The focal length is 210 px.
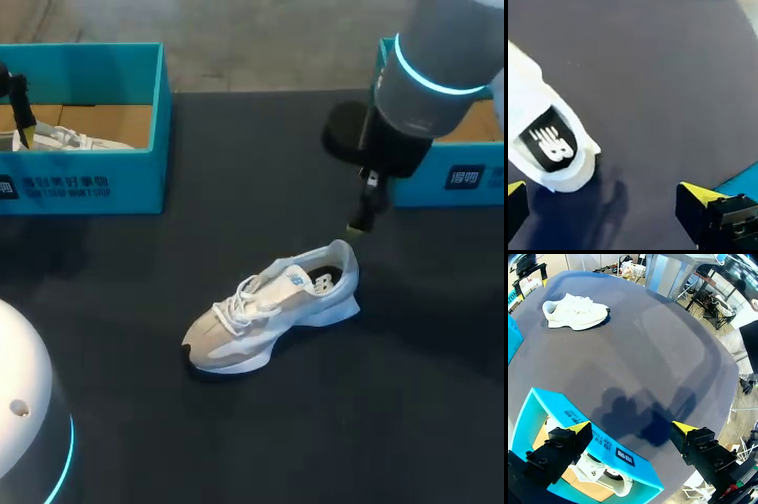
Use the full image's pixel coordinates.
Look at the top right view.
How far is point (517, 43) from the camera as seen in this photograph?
285 millimetres

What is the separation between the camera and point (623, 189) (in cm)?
30.4

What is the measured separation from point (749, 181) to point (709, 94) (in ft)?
0.567

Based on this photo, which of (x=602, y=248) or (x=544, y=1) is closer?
(x=602, y=248)

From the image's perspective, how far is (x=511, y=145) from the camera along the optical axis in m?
0.189

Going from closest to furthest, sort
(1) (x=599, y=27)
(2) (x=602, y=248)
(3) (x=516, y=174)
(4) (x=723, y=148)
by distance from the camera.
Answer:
1. (3) (x=516, y=174)
2. (2) (x=602, y=248)
3. (1) (x=599, y=27)
4. (4) (x=723, y=148)

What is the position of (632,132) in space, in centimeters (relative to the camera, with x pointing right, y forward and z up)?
(-0.1, 31.9, -1.1)

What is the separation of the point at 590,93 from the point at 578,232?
0.213 metres

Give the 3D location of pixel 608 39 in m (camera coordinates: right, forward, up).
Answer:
(-0.038, 0.330, 0.145)

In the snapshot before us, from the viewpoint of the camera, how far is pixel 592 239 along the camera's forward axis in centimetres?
28.0

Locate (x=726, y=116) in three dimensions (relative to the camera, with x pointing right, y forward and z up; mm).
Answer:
(182, 376, 14)

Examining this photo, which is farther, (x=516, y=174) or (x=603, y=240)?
(x=603, y=240)

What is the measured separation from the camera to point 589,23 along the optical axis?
0.325m

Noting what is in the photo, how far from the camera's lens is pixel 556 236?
26.5 centimetres

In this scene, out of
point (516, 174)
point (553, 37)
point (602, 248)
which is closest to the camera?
point (516, 174)

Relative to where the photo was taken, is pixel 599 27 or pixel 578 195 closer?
pixel 578 195

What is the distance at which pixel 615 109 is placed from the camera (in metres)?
0.317

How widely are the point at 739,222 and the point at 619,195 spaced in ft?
0.802

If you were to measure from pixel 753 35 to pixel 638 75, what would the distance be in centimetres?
36.7

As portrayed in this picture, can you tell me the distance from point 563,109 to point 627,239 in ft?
0.735

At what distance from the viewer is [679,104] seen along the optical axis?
349 mm

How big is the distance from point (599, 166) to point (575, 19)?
0.249 m

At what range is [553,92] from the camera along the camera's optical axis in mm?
219
